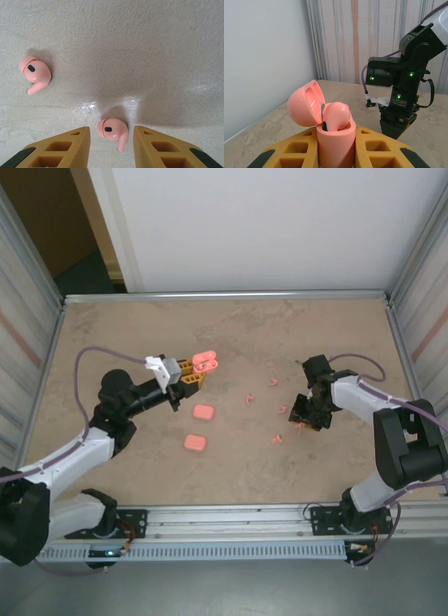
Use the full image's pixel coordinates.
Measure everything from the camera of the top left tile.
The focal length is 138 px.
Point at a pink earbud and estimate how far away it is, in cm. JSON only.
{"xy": [112, 130], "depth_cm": 9.6}
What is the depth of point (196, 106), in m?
0.085
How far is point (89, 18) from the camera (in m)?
0.078
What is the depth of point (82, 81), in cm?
9.7
